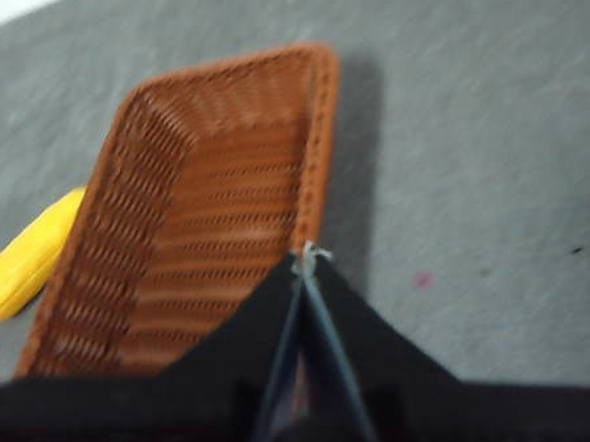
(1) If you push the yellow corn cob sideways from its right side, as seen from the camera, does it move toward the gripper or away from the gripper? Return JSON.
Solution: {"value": "away from the gripper"}
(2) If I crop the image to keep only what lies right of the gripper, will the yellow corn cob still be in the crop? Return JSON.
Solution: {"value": "no"}
